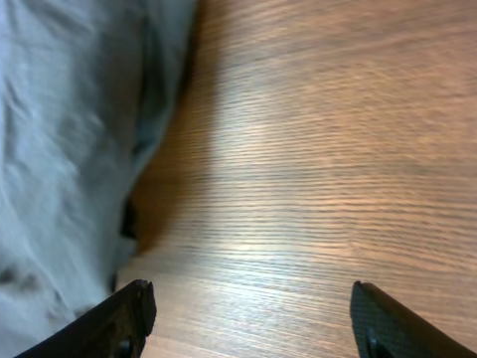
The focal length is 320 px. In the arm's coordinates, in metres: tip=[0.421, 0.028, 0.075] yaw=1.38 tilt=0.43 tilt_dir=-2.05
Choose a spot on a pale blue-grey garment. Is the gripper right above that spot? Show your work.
Pale blue-grey garment: at (73, 78)
Where the gripper would land: (319, 199)
Gap right in the picture ~ -0.108 m
Gap up in the picture ~ 0.061 m
Picture right, in the arm's axes = (cos(yaw), sin(yaw)) = (cos(1.38), sin(1.38)) = (0.190, 0.982)
Picture up, in the arm's axes = (-sin(yaw), cos(yaw)) = (-0.982, 0.190)
Move = gap right * picture right + gap up * picture up = -0.108 * (0.190, 0.982) + 0.061 * (-0.982, 0.190) = (-0.080, -0.094) m
Target = tip + move = (0.421, 0.028) + (-0.080, -0.094) = (0.341, -0.066) m
Length of the move = sqrt((-0.080)**2 + (-0.094)**2) = 0.123 m
Lined up (within 0.02 m)? 0.123 >= 0.02, so no
